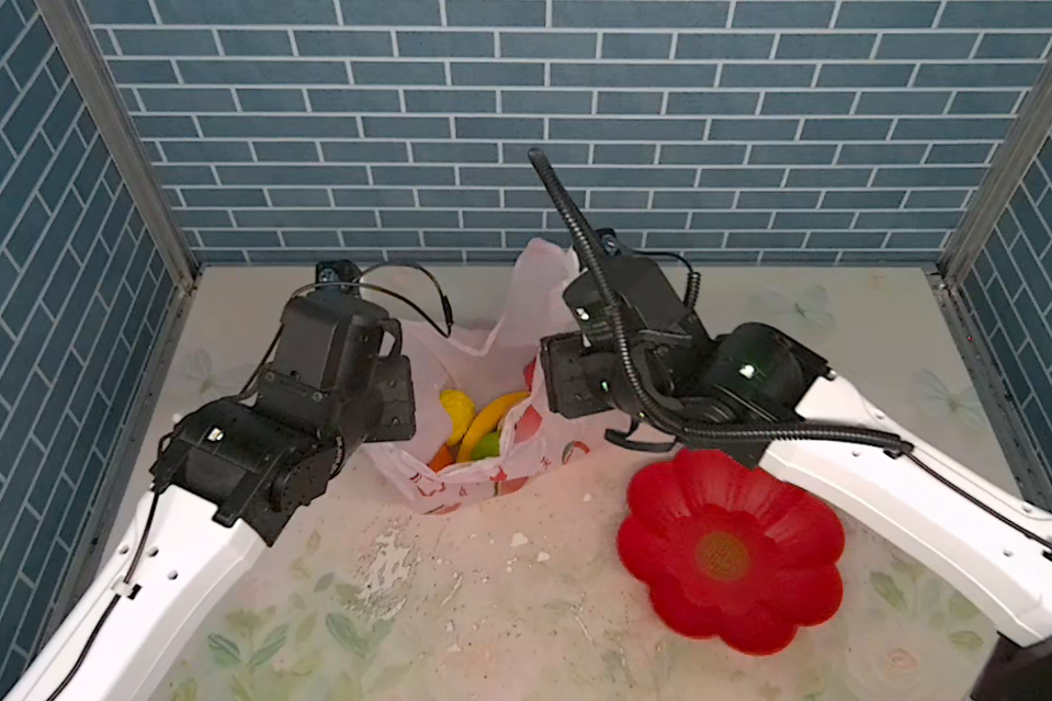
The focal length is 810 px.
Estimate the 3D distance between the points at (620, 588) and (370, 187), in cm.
65.2
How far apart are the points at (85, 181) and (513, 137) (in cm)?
54.8
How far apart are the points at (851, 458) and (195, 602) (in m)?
0.384
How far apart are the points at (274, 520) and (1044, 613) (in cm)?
43.6
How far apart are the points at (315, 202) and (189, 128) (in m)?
0.191
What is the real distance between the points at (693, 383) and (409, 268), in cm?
25.3
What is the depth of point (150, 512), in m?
0.444
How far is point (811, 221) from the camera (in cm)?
120.8
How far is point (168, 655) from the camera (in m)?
0.445
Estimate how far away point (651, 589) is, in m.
0.866
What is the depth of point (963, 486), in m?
0.464
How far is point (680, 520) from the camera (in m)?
0.968
